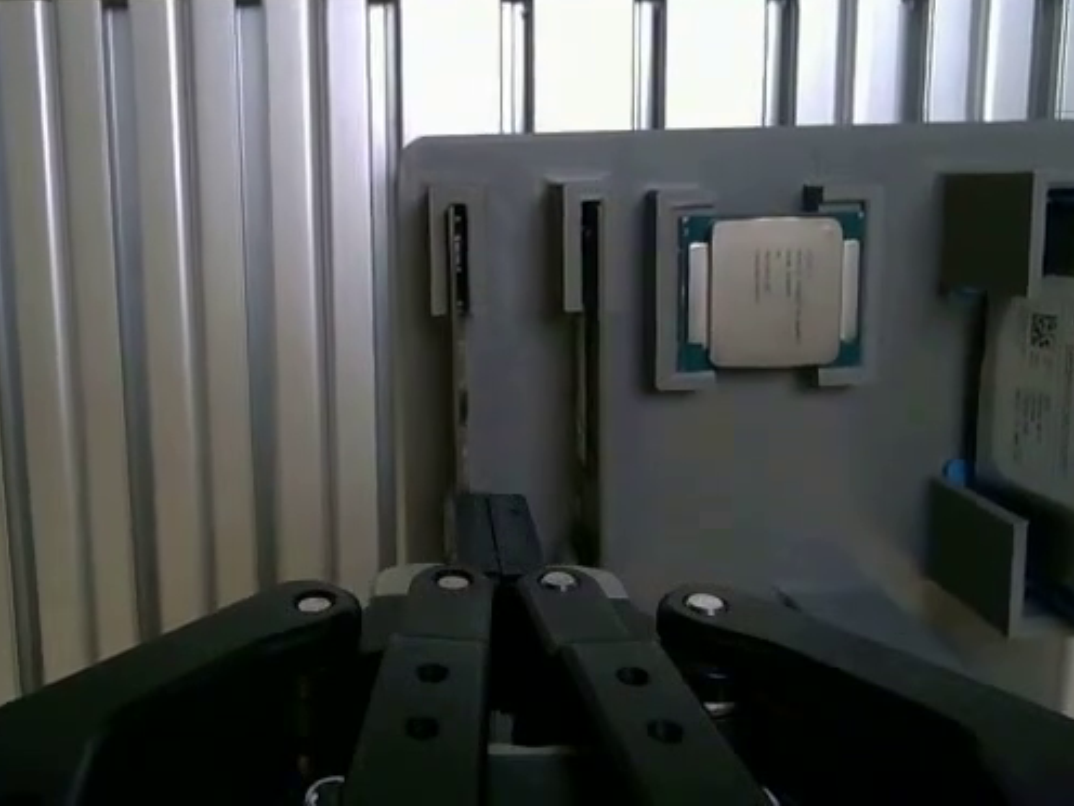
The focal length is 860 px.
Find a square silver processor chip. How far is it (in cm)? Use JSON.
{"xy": [776, 265], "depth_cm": 23.9}
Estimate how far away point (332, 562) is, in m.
0.273
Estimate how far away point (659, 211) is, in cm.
24.1
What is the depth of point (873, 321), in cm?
24.3
